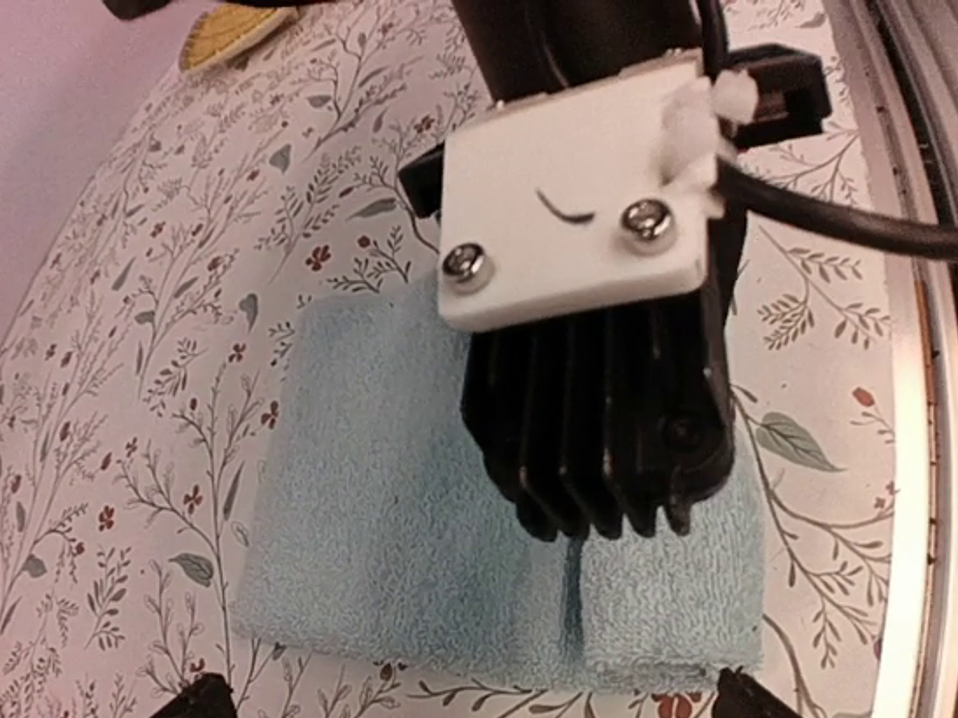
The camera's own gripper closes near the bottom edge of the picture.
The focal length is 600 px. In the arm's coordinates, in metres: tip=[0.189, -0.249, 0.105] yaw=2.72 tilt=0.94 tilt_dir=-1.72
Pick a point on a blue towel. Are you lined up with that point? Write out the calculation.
Blue towel: at (391, 556)
Spot straight below the gripper: (581, 693)
Gap right in the picture: about -0.065 m
Gap up in the picture: about 0.050 m
Picture right, in the arm's axes = (cos(yaw), sin(yaw)) = (cos(2.72), sin(2.72)) = (-0.912, 0.409)
Picture up, in the arm's axes = (-sin(yaw), cos(yaw)) = (-0.409, -0.912)
Move = gap right * picture right + gap up * picture up = -0.065 * (-0.912, 0.409) + 0.050 * (-0.409, -0.912) = (0.039, -0.072) m
Goal = tip + move = (0.189, -0.249) + (0.039, -0.072) = (0.228, -0.321) m
Distance to move = sqrt(0.039^2 + (-0.072)^2) = 0.082 m
Lined up (within 0.02 m)? 0.082 >= 0.02, so no
